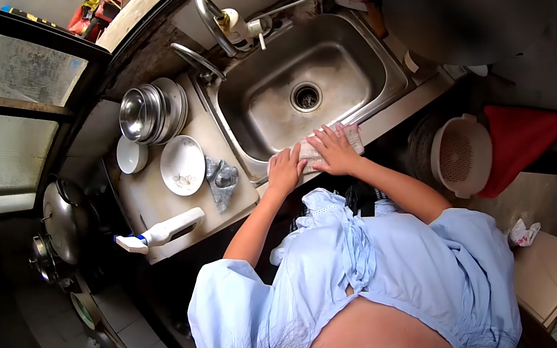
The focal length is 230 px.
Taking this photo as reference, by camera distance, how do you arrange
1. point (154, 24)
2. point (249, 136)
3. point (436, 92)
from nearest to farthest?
1. point (154, 24)
2. point (436, 92)
3. point (249, 136)

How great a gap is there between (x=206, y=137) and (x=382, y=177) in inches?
18.37

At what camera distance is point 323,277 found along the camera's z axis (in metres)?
0.231

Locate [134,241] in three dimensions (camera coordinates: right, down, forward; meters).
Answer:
(-0.311, 0.154, 0.405)

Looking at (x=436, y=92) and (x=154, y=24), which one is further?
(x=436, y=92)

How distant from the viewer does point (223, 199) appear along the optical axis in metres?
0.587

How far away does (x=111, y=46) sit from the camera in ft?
1.487

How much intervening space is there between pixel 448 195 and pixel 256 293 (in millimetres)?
640

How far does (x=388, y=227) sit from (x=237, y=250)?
28.0cm

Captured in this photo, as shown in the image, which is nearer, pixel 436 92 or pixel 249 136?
pixel 436 92

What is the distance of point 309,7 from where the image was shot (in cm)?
47.8

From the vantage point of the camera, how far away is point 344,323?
0.177 m

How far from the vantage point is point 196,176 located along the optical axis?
0.623 meters

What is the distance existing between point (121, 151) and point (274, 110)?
0.572 meters

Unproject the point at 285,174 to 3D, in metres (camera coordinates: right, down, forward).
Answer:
(0.017, 0.001, 0.528)

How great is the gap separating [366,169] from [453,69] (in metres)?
0.353

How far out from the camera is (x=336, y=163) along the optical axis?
19.95 inches

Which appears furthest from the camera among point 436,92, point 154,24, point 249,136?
point 249,136

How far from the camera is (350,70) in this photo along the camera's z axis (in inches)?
27.25

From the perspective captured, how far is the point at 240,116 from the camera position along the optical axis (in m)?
0.786

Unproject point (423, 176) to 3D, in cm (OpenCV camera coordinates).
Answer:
(41.4, 1.6, 55.3)

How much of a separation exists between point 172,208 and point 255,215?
0.373 m
